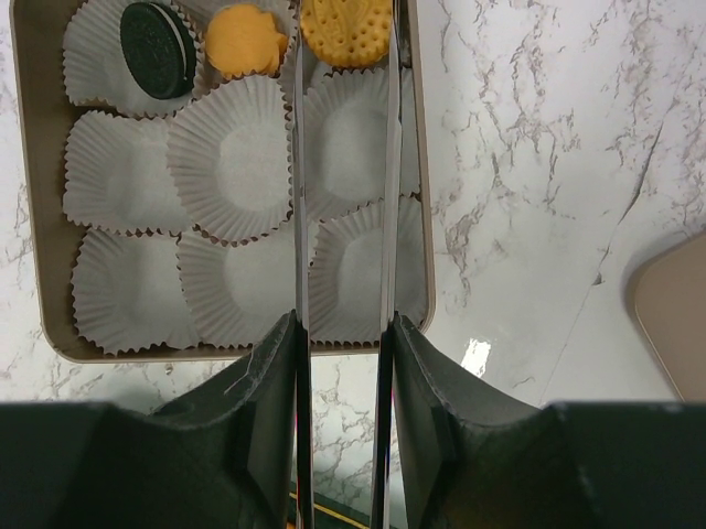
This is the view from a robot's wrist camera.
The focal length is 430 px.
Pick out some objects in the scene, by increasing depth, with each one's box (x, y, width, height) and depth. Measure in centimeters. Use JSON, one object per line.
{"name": "beige plastic object", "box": [632, 235, 74, 166], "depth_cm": 21.0}
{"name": "brown tray", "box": [10, 0, 426, 363], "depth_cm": 21.1}
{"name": "black sandwich cookie", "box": [120, 2, 76, 98], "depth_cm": 21.9}
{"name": "white paper baking cup", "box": [304, 69, 116, 150], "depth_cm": 22.0}
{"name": "white paper baking cup", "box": [168, 76, 123, 166], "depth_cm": 22.6}
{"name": "white paper baking cup", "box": [309, 197, 118, 147], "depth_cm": 23.1}
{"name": "white paper baking cup", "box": [63, 0, 142, 117], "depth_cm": 24.2}
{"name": "white paper baking cup", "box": [179, 223, 117, 124], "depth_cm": 24.3}
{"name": "white paper baking cup", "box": [72, 229, 127, 125], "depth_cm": 24.9}
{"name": "white paper baking cup", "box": [63, 111, 128, 124], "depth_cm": 25.5}

